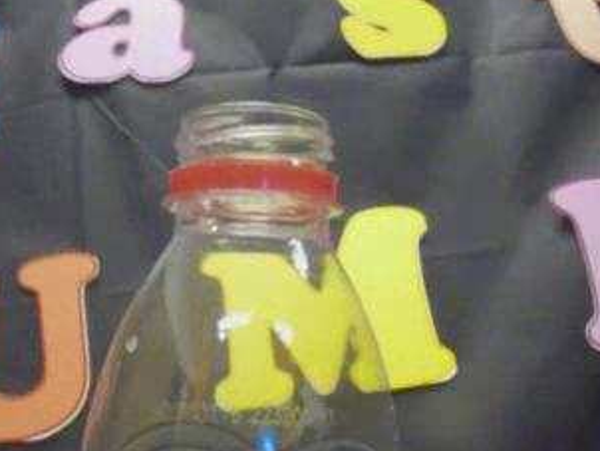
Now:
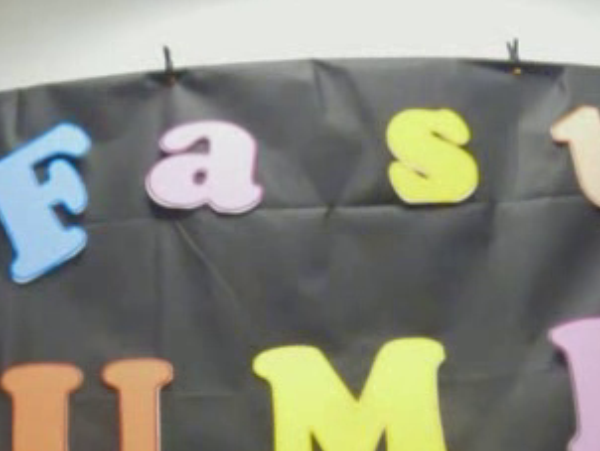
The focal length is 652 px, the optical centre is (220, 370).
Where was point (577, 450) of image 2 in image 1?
[597, 334]
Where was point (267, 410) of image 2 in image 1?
[215, 302]
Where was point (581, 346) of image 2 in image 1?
[589, 211]
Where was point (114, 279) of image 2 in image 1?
[28, 168]
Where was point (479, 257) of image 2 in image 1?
[457, 115]
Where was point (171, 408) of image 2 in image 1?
[100, 308]
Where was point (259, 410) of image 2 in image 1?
[205, 303]
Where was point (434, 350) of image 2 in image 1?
[413, 220]
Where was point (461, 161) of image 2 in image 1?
[425, 14]
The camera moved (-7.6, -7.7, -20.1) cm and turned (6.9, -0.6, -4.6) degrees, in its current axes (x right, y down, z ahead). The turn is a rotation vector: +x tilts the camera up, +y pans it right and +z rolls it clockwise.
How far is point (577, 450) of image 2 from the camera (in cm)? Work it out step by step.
Match in image 1: (597, 334)
Lens distortion: too large to triangulate
Estimated depth ≈ 106.3 cm
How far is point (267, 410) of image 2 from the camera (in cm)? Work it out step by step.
Match in image 1: (215, 302)
Lens distortion: too large to triangulate
Estimated depth ≈ 113.1 cm
